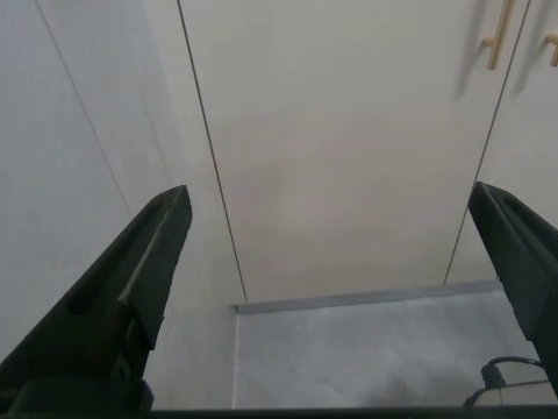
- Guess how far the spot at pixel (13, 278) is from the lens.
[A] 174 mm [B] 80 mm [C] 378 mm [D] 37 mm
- [A]
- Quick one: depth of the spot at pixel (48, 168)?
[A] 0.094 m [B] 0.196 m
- [B]
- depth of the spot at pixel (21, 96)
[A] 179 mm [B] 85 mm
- [A]
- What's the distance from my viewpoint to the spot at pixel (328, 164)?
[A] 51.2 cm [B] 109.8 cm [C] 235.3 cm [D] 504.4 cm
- [A]
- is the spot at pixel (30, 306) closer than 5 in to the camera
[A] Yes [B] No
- [B]
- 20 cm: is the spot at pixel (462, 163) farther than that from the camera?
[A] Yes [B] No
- [A]
